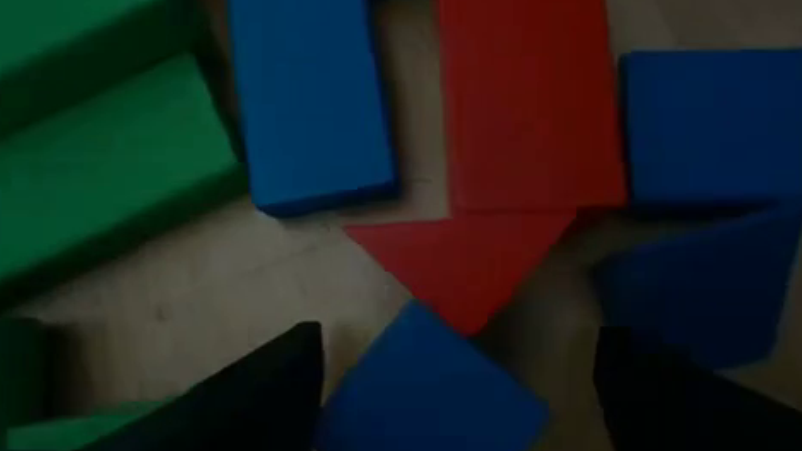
(1) After a 90-degree clockwise rotation of the image, is the long red block near (527, 62) positioned below or above the long blue block near (729, 108)?
A) above
B) below
Solution: A) above
(2) If the gripper were lined up over the small green block near (11, 26) but meant to reach the long red block near (527, 62), which way should it shift in the image, right or left?
A) left
B) right
Solution: B) right
(3) Which gripper side, right or left, should face the long blue block near (729, 108) for a sideways push, as the camera sees it?
A) left
B) right
Solution: B) right
